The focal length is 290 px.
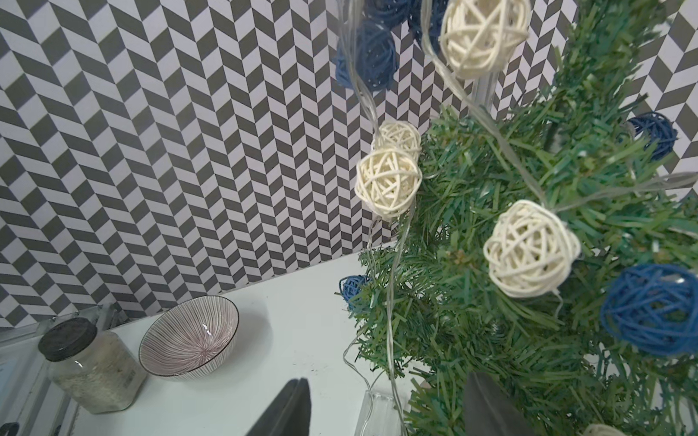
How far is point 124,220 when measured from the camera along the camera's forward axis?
428 millimetres

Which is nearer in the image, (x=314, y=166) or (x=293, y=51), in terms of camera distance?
(x=293, y=51)

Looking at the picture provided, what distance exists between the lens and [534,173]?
0.435 feet

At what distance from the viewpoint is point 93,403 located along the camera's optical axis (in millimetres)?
333

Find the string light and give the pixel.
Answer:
[529,249]

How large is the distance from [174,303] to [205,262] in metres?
0.094

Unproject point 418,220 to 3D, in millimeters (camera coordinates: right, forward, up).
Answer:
(43, 177, -2)

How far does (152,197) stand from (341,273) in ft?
1.073

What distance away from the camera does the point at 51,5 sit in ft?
1.002

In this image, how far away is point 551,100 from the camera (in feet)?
0.456

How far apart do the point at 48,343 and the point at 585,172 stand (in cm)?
46.0

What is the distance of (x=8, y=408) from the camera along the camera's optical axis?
0.352m

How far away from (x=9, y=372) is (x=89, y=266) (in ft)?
0.482

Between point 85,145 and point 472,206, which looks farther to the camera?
point 85,145

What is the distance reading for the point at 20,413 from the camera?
0.347m

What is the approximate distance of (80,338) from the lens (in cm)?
30.0

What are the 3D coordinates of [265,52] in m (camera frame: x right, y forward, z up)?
(-0.114, 0.402, 0.212)
